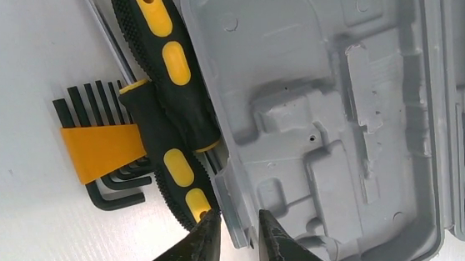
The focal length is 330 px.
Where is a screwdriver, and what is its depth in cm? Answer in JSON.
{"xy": [151, 23], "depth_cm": 13.2}
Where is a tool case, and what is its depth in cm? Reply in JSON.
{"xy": [356, 90], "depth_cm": 17.9}
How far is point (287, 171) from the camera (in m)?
0.186
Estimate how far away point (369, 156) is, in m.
0.192
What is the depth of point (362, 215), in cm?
20.4
